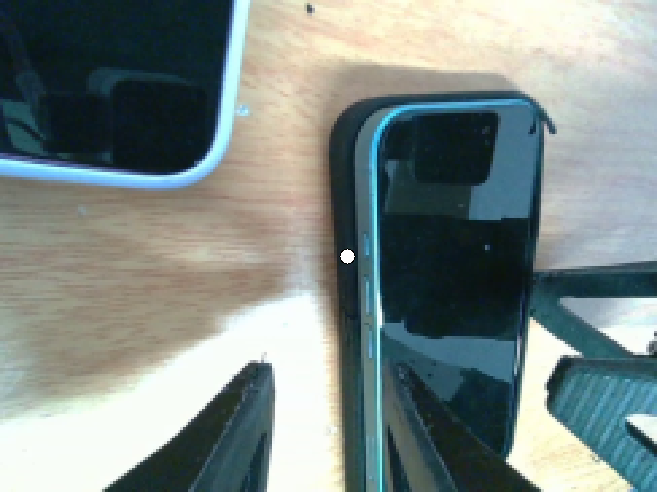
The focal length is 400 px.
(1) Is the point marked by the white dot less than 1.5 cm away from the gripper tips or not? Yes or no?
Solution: no
